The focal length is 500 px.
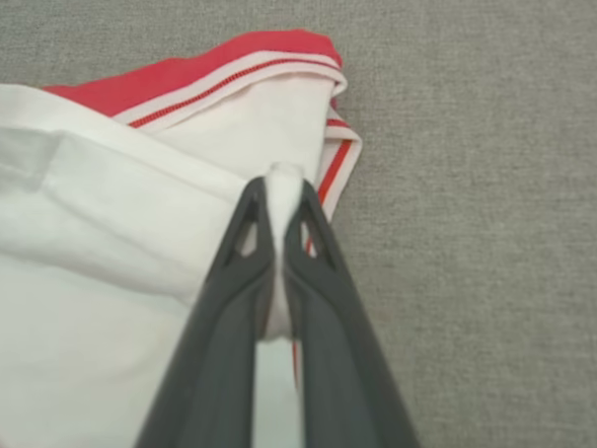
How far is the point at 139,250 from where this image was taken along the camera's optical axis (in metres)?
0.139

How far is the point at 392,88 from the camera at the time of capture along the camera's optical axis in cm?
18.4

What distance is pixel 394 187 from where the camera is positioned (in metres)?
0.172

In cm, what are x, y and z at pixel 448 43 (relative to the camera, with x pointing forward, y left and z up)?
(18.9, -5.9, 7.1)

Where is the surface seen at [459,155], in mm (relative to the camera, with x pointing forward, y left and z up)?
(173, -56, 24)

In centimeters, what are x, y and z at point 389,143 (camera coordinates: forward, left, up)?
(17.7, -3.3, 2.9)

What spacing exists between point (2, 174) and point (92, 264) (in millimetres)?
37

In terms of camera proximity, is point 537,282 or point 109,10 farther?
point 109,10

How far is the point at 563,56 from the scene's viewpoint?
0.184 meters

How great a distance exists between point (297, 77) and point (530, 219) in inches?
3.52

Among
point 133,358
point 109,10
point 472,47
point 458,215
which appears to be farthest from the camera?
point 109,10

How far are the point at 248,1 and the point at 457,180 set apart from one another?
0.383 feet

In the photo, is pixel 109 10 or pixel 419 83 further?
pixel 109 10

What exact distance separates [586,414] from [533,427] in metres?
0.016

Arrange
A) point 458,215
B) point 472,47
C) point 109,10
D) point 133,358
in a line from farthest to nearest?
point 109,10 > point 472,47 > point 458,215 > point 133,358

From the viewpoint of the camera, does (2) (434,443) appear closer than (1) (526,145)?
Yes

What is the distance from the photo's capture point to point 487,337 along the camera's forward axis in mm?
156

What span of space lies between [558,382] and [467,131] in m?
0.084

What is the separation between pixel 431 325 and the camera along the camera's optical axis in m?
0.158

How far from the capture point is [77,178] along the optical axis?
0.140 meters

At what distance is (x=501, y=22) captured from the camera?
0.625ft

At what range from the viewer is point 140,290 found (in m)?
0.146

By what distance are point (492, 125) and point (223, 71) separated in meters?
0.097
